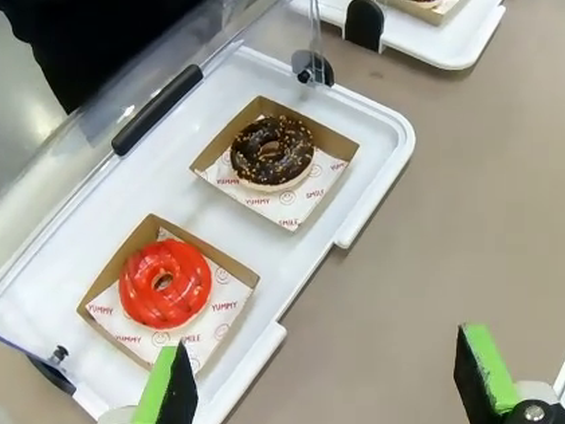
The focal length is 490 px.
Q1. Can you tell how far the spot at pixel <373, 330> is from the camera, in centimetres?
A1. around 45.5 centimetres

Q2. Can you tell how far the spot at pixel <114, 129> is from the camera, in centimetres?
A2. around 36.7 centimetres

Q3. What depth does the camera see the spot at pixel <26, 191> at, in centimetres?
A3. around 36.2 centimetres

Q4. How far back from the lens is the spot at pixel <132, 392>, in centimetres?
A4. around 42.5 centimetres

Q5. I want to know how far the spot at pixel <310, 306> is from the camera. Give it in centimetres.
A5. around 47.2 centimetres

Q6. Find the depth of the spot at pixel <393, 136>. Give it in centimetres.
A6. around 54.3 centimetres

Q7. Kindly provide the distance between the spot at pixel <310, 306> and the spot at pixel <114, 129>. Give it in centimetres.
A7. around 24.9 centimetres

